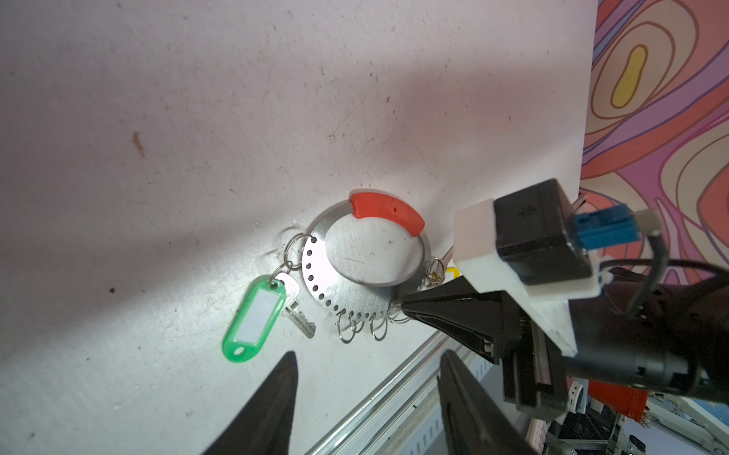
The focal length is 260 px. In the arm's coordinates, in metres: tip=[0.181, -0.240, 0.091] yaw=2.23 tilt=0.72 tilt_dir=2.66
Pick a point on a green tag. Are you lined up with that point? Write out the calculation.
Green tag: at (264, 299)
Where the gripper would land if it went straight down: (282, 291)
Offset right in the picture ~ -0.010 m
Offset up in the picture ~ -0.001 m
Picture right, in the arm's axes = (cos(yaw), sin(yaw)) = (cos(2.23), sin(2.23)) = (-0.612, 0.790)
Picture up, in the arm's axes = (-sin(yaw), cos(yaw)) = (-0.790, -0.612)
Move = offset right * picture right + offset up * picture up = -0.010 * (-0.612, 0.790) + (-0.001) * (-0.790, -0.612) = (0.007, -0.007) m
Goal = tip + move = (0.181, -0.240) + (0.007, -0.007) = (0.188, -0.247) m
Distance to move = sqrt(0.007**2 + (-0.007)**2) = 0.010 m
Lined up (within 0.02 m)? 0.010 < 0.02, so yes
